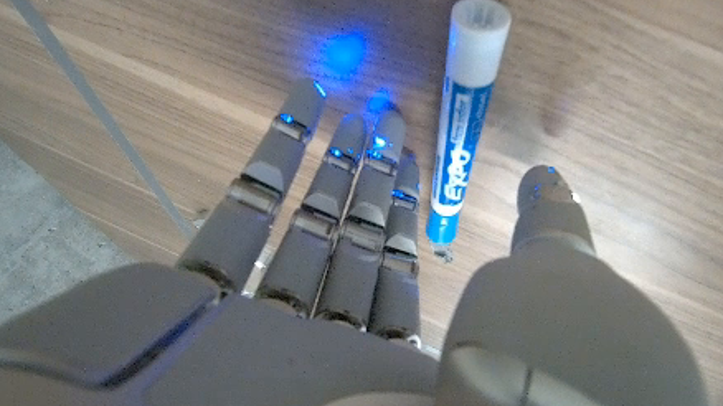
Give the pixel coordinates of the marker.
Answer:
[464, 118]

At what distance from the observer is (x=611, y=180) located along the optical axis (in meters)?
0.14

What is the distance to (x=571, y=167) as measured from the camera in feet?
0.49

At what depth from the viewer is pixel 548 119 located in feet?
0.46

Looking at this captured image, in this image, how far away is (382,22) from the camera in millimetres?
147

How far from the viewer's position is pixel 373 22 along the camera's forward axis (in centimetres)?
14.9

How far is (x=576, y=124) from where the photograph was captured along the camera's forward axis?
0.13m

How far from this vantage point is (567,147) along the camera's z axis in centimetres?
14.4
